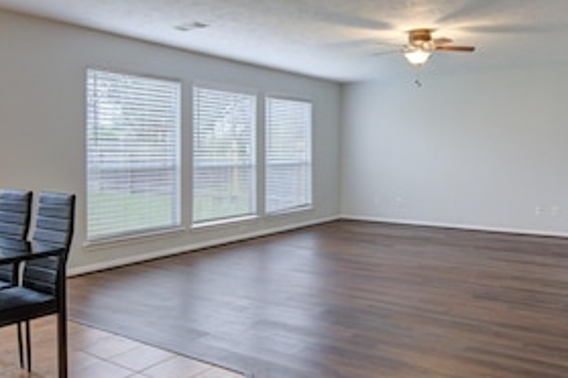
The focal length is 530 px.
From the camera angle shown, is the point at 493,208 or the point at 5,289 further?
the point at 493,208

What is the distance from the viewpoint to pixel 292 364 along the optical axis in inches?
127

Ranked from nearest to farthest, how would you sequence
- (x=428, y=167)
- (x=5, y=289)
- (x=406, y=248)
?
(x=5, y=289) < (x=406, y=248) < (x=428, y=167)

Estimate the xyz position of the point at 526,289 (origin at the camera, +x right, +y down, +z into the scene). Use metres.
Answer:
(2.19, 0.89, 4.67)

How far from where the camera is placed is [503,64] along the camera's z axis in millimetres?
7016

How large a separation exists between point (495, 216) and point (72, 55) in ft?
20.0

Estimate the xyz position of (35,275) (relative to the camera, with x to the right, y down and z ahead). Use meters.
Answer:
(-1.37, 0.47, 3.14)

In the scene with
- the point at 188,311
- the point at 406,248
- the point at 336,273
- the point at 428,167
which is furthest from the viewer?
the point at 428,167

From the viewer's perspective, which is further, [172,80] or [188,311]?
[172,80]

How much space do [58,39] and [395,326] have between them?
404 cm

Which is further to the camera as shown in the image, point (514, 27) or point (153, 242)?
point (153, 242)

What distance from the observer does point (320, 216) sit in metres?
9.16

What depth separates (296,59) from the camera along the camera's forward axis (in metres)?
6.91

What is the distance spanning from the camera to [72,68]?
5.30 meters

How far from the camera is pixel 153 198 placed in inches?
247

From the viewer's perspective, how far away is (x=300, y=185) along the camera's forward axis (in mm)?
8765

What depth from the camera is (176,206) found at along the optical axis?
258 inches

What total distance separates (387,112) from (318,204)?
1.96 meters

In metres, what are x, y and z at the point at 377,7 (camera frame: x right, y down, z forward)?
(0.79, -1.52, 4.26)

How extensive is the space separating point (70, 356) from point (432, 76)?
6480 mm

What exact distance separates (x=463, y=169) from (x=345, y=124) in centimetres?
232

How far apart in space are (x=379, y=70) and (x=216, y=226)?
10.6 ft

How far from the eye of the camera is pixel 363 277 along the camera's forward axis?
5311mm
